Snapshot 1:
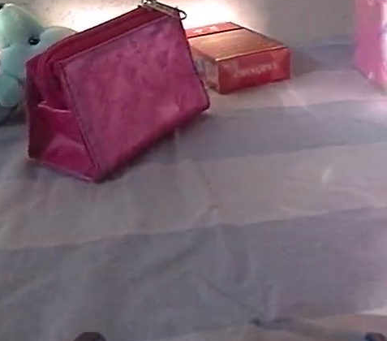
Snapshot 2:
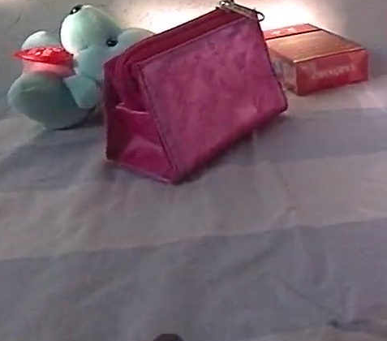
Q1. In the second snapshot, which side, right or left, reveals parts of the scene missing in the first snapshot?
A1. left

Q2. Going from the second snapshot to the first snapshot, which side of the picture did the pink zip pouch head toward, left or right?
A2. left

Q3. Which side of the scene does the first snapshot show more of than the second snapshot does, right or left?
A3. right

